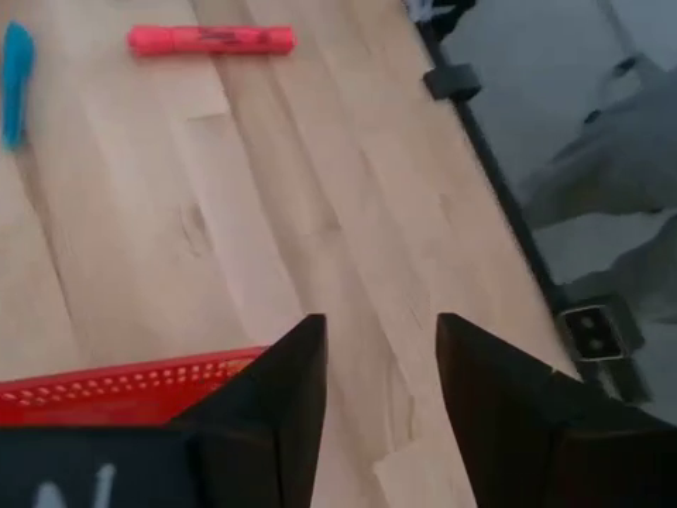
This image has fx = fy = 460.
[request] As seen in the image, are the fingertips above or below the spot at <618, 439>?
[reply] above
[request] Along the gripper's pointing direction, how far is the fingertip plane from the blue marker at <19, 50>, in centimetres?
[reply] 22.0
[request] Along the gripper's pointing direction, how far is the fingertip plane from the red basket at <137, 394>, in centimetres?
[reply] 12.0
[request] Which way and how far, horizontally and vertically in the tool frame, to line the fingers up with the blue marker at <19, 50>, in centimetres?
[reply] 21.9 left and 8.2 up
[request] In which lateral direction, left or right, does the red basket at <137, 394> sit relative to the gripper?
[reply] left
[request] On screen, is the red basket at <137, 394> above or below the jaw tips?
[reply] below
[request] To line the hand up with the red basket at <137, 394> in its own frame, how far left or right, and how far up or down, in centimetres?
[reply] 12.8 left and 10.6 down
